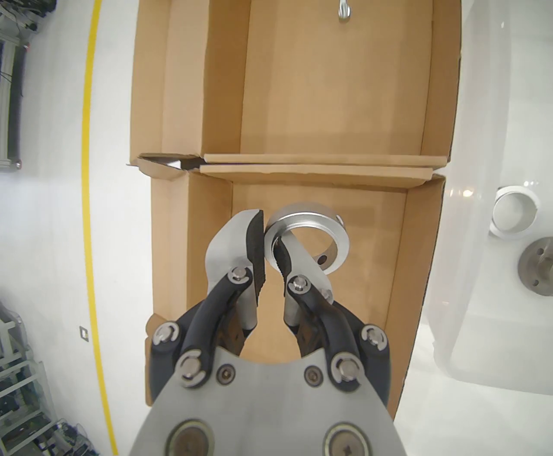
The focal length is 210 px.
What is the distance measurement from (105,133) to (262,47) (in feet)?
5.268

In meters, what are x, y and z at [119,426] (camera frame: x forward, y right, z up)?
(1.705, -1.370, -1.781)

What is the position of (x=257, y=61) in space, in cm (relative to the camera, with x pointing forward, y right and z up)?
(24.7, -1.5, 20.9)

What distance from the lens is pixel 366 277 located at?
0.747 feet

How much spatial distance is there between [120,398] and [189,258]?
2.288 meters

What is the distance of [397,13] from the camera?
18.8 centimetres

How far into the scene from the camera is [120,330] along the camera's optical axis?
59.26 inches

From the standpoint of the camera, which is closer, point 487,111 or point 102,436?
point 487,111

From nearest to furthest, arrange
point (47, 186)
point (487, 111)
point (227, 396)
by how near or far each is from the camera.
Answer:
point (227, 396) < point (487, 111) < point (47, 186)

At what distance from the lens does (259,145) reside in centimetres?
25.8

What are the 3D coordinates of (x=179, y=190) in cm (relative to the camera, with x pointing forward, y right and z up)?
(24.2, -10.6, 4.8)

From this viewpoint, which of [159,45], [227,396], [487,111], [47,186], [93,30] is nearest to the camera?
[227,396]

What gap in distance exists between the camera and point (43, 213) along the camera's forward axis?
1.689m

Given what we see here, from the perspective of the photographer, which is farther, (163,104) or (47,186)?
(47,186)

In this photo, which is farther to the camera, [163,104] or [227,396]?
[163,104]

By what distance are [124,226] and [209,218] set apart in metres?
1.433

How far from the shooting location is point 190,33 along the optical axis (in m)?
0.228

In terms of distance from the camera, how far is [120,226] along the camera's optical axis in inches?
54.15

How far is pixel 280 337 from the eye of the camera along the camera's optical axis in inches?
10.81

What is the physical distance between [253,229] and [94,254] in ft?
6.315

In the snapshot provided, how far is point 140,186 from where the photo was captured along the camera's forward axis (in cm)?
127.6

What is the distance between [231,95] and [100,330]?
212.0 cm

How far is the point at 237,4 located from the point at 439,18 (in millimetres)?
210
